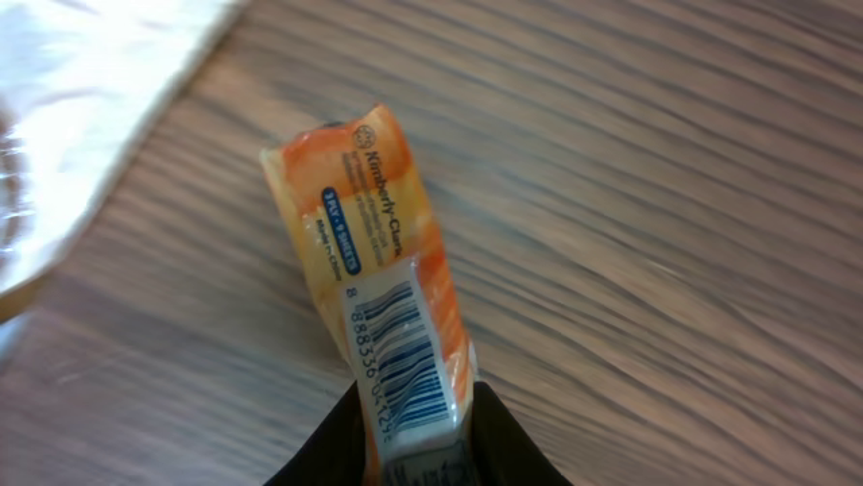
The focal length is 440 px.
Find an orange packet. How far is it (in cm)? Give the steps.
Position in the image: (343, 176)
Endpoints: (326, 323), (451, 281)
Apparent span = √((451 − 326)² + (323 − 281)²) = 132 px
True span ≈ 2.3 cm
Depth = focal length × true span ÷ apparent span = 440 × 2.3 ÷ 132 = 7.7 cm
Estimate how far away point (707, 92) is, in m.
0.14
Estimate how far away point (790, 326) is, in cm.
14.2
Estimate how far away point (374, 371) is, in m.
0.07
